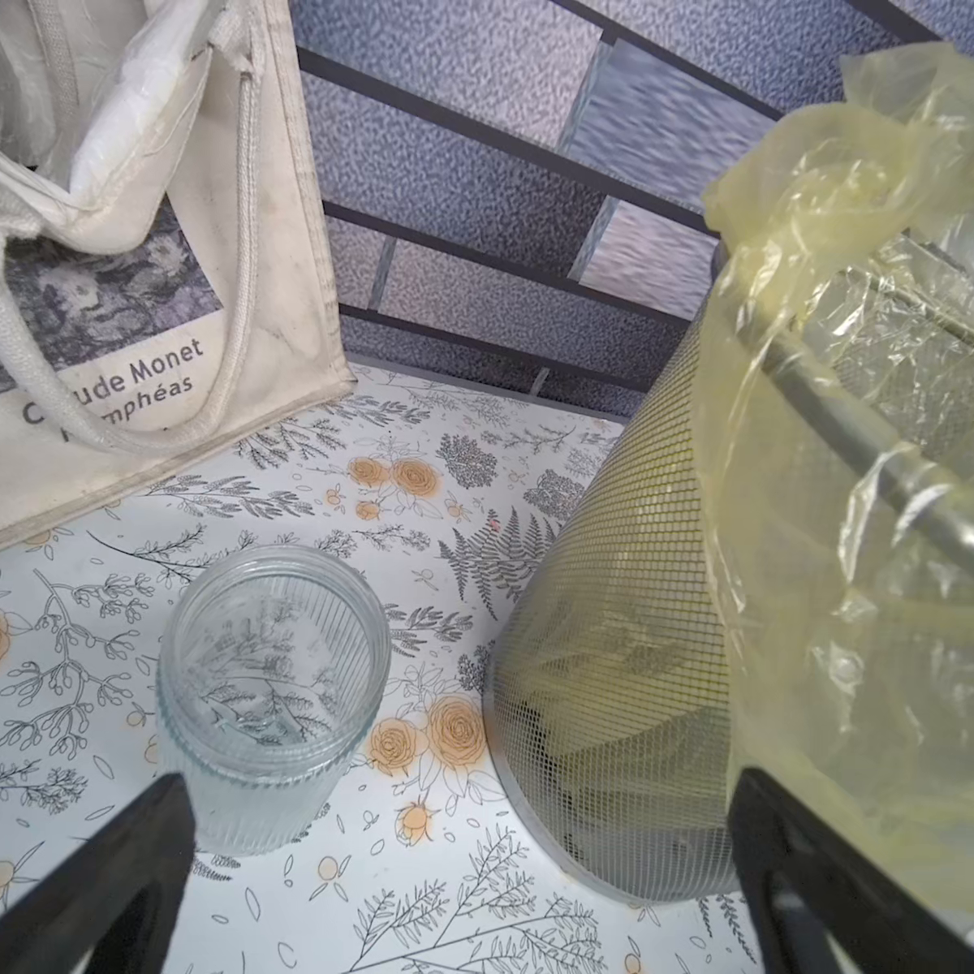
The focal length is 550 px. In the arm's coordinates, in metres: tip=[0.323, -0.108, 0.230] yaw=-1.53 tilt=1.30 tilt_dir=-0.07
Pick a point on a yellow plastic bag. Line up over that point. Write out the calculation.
Yellow plastic bag: pixel (968, 559)
Where the gripper would land: below the image
Offset right in the image ≈ 0.101 m
Offset up in the image ≈ 0.041 m
Image right, in the arm's axes = (cos(yaw), sin(yaw)) = (cos(-1.53), sin(-1.53)) = (0.041, -0.999)
Image up, in the arm's axes = (-sin(yaw), cos(yaw)) = (0.999, 0.041)
Move = offset right · image right + offset up · image up = 0.101 · (0.041, -0.999) + 0.041 · (0.999, 0.041) = (0.045, -0.099) m
Target = tip + move = (0.323, -0.108) + (0.045, -0.099) = (0.368, -0.207) m
Length of the move = √(0.045² + (-0.099)²) = 0.109 m
Lined up to begin with (within 0.02 m)? 0.109 ≥ 0.02, so no
